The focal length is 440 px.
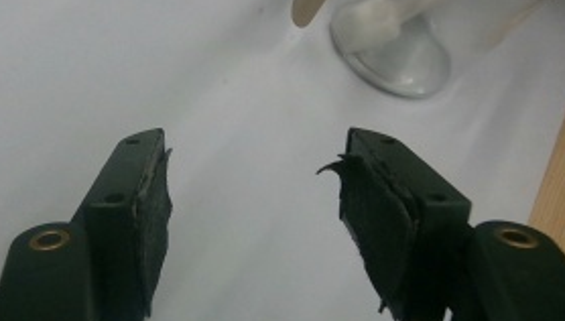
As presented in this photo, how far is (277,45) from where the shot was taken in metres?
0.237

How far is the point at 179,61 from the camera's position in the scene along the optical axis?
210mm

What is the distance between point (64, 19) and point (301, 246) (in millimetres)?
152

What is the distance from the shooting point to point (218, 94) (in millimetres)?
210

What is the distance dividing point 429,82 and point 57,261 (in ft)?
0.770

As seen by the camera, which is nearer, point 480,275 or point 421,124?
point 480,275

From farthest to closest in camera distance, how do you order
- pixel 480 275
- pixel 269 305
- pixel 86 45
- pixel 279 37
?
pixel 279 37 → pixel 86 45 → pixel 269 305 → pixel 480 275

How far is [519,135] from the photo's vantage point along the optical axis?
269 mm

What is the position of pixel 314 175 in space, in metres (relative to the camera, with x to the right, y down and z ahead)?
(0.014, 0.007, 0.209)

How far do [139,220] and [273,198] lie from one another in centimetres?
12.1

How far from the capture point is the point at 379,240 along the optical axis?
92 millimetres

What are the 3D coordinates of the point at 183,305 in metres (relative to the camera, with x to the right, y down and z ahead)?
(-0.037, 0.055, 0.161)

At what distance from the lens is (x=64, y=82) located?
184 mm

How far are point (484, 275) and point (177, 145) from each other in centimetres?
14.4

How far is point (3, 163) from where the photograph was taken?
0.524 feet

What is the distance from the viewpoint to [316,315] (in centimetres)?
17.9

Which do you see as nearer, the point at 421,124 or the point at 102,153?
the point at 102,153

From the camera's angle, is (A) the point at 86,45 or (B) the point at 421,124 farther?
(B) the point at 421,124

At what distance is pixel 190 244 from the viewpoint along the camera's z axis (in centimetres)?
17.3

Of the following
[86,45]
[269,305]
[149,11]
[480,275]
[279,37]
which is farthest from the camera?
[279,37]

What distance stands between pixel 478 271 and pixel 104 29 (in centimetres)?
19.2

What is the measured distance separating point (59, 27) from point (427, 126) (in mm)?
193

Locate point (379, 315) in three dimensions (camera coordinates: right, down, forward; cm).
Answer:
(4.0, 6.5, 18.8)
